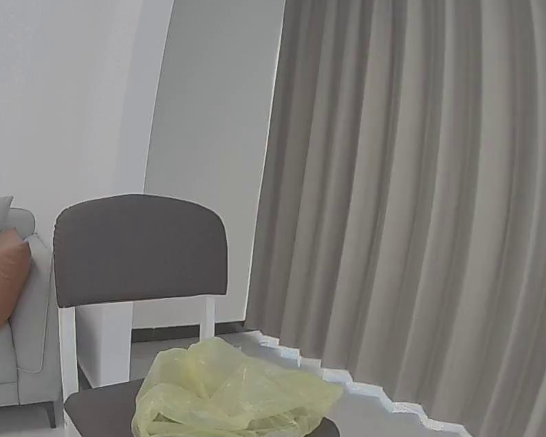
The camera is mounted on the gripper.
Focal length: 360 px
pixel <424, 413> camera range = 145.9 centimeters
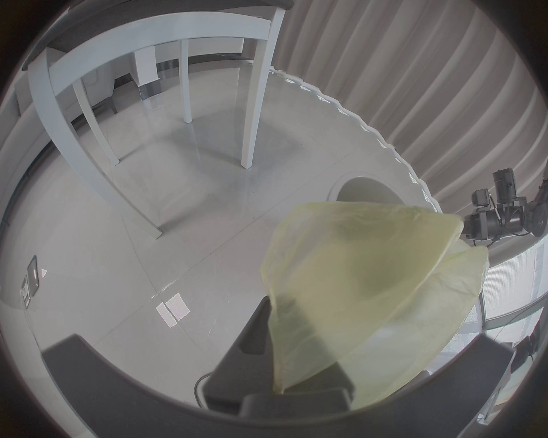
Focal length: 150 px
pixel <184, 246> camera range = 32.3 centimeters
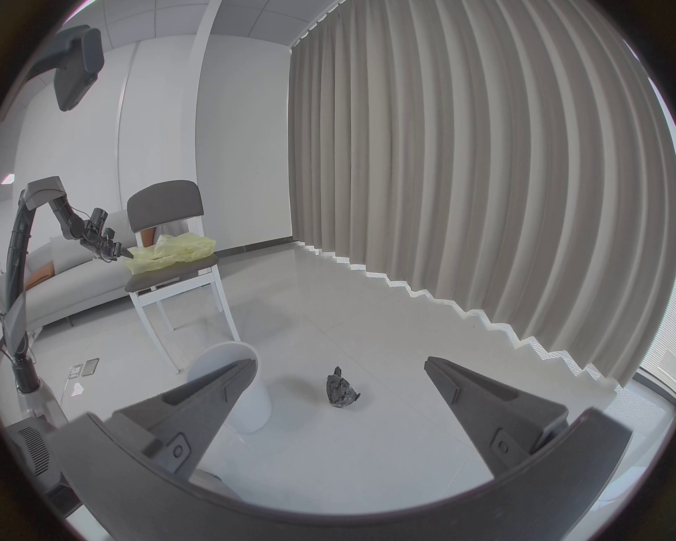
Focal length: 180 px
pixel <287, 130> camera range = 199.8 centimeters
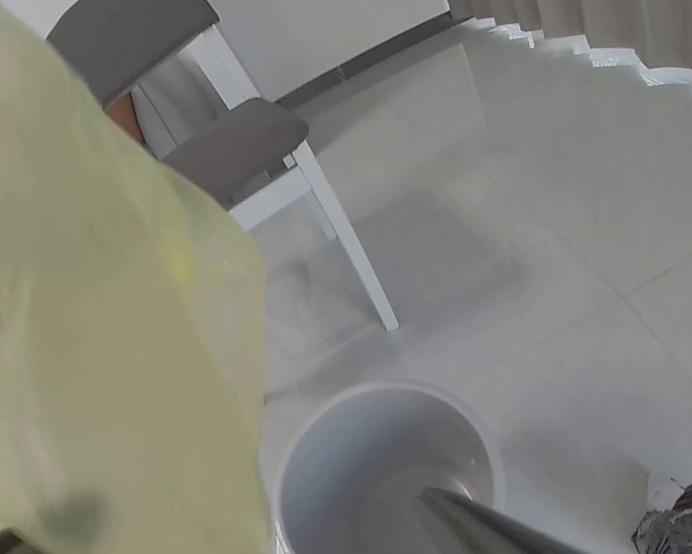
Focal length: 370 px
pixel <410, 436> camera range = 45.4 centimeters
